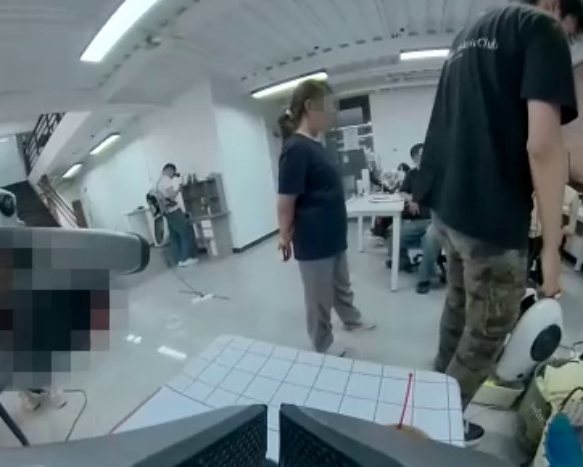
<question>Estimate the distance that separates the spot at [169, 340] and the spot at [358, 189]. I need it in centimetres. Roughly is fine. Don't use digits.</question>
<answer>Two hundred fifty-nine centimetres</answer>
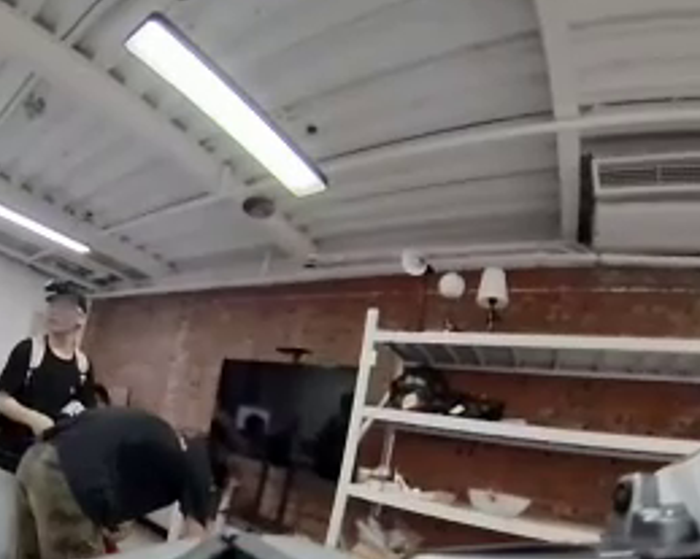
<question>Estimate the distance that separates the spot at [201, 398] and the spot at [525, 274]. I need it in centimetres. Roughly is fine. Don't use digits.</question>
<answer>Two hundred eighty-two centimetres</answer>
